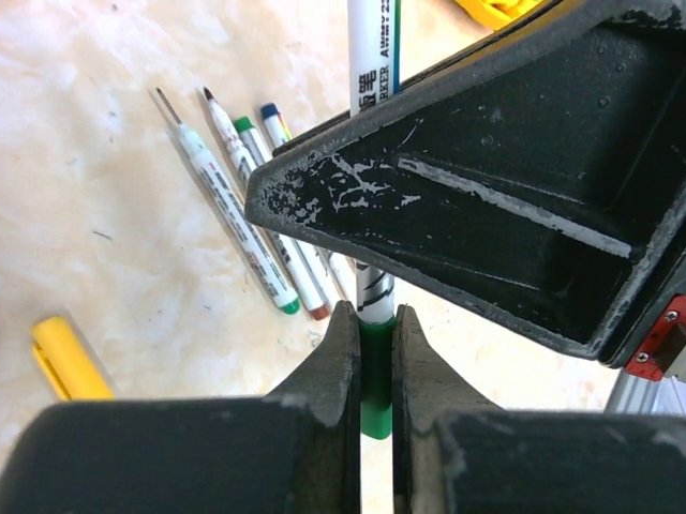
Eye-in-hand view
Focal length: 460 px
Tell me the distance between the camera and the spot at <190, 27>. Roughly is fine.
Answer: About 25 cm.
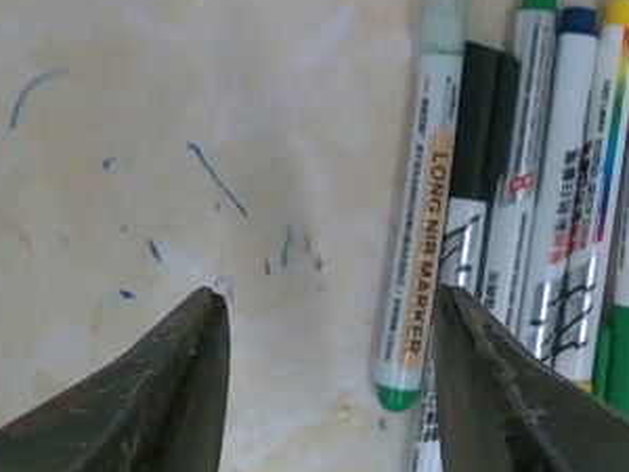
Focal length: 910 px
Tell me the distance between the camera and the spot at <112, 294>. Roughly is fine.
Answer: About 25 cm.
